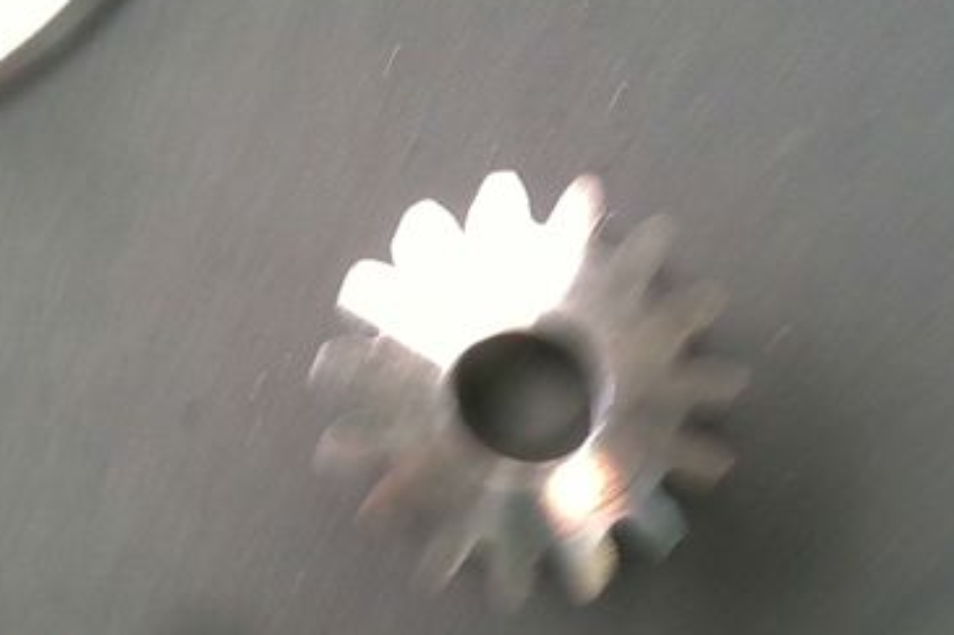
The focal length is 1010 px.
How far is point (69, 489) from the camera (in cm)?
12.5
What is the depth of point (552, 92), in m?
0.119
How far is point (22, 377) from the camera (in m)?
0.124
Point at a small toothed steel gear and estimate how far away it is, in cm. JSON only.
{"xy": [479, 301], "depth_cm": 10.8}
